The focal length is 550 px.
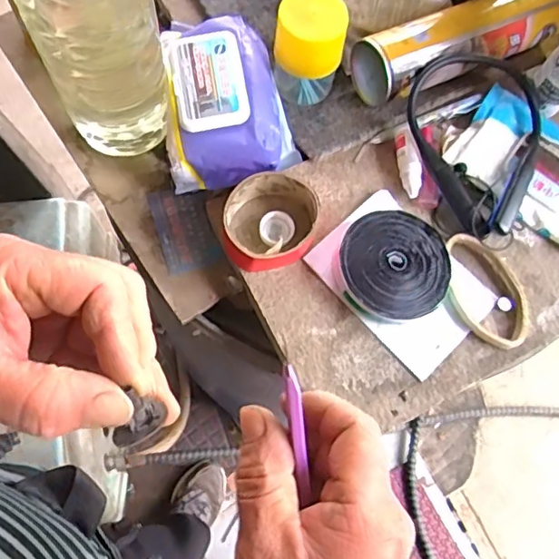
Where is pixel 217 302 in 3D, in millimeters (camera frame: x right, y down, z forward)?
(-58, 22, 514)

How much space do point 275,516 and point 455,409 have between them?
1289mm

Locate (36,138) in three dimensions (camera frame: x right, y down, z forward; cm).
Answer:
(-69.9, -40.6, 159.0)

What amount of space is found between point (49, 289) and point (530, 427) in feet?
4.742

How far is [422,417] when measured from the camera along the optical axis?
140.2cm

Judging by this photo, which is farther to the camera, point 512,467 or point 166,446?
point 512,467

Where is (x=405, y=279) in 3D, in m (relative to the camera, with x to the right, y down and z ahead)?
(0.107, 0.000, 0.471)

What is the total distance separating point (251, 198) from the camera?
505 mm

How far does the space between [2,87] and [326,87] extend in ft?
4.193

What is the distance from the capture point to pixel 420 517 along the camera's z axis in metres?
1.365

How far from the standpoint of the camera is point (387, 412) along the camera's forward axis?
1.517 ft

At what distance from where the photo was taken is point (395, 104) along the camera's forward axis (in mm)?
548

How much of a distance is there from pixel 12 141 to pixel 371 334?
83.0cm

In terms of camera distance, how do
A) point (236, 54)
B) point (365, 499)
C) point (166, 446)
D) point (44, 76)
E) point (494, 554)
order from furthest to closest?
1. point (494, 554)
2. point (166, 446)
3. point (44, 76)
4. point (236, 54)
5. point (365, 499)

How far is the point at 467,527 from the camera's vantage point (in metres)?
1.376

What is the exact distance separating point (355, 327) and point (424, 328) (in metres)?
0.061

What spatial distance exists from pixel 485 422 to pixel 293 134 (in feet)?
3.720

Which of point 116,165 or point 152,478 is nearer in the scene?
point 116,165

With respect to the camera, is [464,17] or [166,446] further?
[166,446]

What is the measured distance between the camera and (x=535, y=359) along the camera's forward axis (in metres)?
1.473

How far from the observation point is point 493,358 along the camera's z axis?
48.6cm

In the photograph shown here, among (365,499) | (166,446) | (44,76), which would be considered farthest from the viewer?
(166,446)

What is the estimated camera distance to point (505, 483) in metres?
1.389
